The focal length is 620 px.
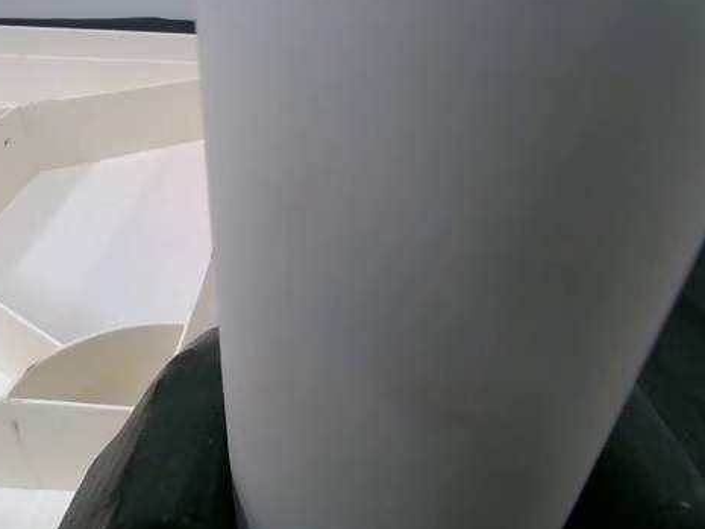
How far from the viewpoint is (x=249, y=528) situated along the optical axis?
5.9 cm

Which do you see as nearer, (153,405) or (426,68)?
(426,68)

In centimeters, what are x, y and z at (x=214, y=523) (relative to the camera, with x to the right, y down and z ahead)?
(-1.3, 2.4, 5.6)

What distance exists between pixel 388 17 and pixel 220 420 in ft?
0.138

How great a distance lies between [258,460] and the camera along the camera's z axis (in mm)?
55

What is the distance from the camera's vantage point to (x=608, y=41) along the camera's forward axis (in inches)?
1.58

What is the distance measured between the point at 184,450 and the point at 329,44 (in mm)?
40

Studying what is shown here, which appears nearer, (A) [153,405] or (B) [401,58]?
(B) [401,58]

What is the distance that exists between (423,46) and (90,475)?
5.1 cm

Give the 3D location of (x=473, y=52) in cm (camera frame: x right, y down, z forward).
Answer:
(0.8, -1.4, 4.0)

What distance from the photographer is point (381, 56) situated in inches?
1.63

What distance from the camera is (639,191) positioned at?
1.82 inches

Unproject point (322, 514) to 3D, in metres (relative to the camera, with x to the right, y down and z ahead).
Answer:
(-0.003, 0.022, 0.053)

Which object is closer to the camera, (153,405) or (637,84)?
(637,84)

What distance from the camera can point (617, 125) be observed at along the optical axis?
0.141 ft

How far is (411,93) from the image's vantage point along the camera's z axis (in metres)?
0.042

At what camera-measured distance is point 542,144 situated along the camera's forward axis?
0.043m

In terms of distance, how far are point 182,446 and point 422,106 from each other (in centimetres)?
3.9

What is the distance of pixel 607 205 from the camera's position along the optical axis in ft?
0.151
